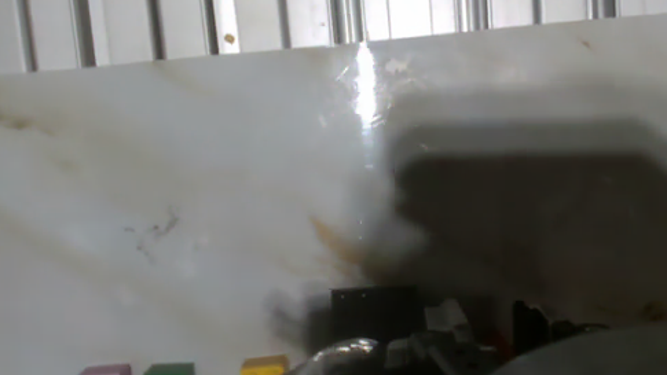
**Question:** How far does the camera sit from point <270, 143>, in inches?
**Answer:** 9.0 in

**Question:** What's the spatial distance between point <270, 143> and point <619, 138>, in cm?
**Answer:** 12.6 cm

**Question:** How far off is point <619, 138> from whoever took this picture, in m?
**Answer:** 0.218 m

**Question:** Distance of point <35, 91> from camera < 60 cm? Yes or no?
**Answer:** yes

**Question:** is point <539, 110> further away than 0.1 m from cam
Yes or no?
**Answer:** yes

